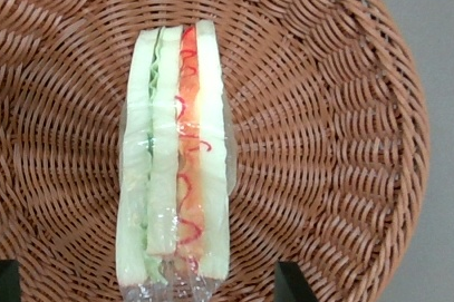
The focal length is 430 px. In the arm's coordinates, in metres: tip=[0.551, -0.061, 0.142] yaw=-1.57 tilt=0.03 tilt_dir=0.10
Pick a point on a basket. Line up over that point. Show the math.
Basket: pixel (25, 23)
Spot straight below the gripper: (152, 254)
Offset right in the image ≈ -0.081 m
Offset up in the image ≈ 0.103 m
Image right, in the arm's axes = (cos(yaw), sin(yaw)) = (cos(-1.57), sin(-1.57)) = (0.001, -1.000)
Image up, in the arm's axes = (-sin(yaw), cos(yaw)) = (1.000, 0.001)
Move = offset right × image right + offset up × image up = -0.081 × (0.001, -1.000) + 0.103 × (1.000, 0.001) = (0.103, 0.081) m
New position = tip + move = (0.551, -0.061) + (0.103, 0.081) = (0.654, 0.020) m
Distance to move = √(0.103² + 0.081²) = 0.131 m
Lined up before moving (within 0.02 m)? 0.131 ≥ 0.02, so no
